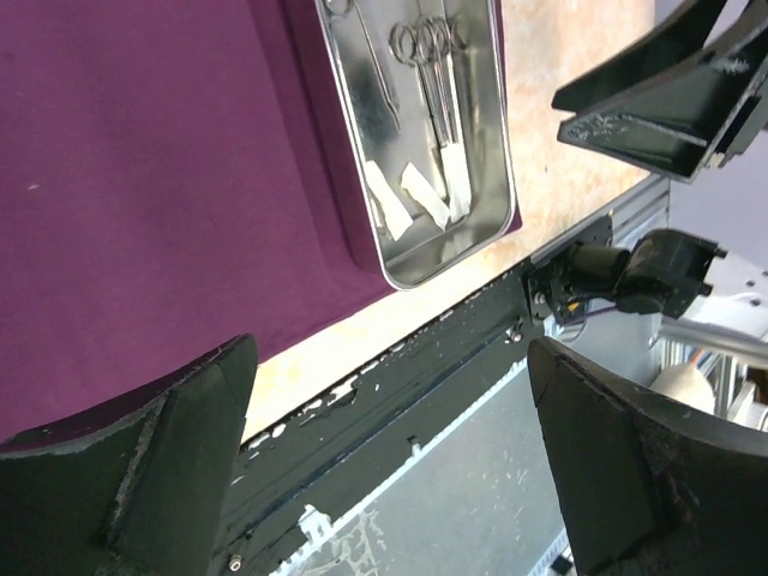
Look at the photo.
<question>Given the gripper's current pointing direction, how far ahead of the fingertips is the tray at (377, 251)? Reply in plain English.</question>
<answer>0.146 meters more.</answer>
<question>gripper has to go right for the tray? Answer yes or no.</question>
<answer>no</answer>
